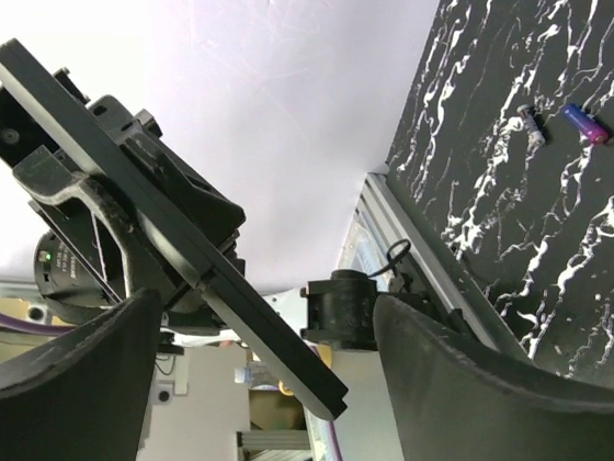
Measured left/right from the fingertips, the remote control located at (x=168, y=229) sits 2.8 centimeters left.
